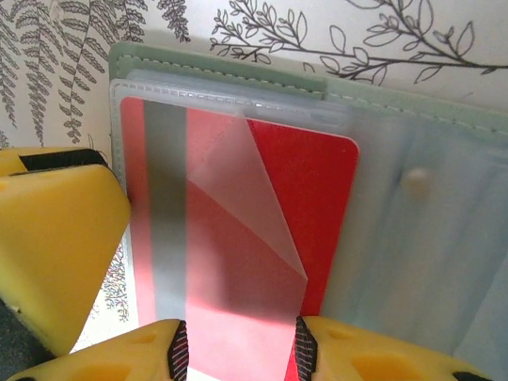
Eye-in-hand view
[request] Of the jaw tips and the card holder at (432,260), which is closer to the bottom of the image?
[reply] The jaw tips are nearer the bottom of the image than the card holder at (432,260).
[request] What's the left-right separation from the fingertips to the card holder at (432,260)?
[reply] My estimate is 0.040 meters right.
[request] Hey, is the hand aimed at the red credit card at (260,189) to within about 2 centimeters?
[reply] no
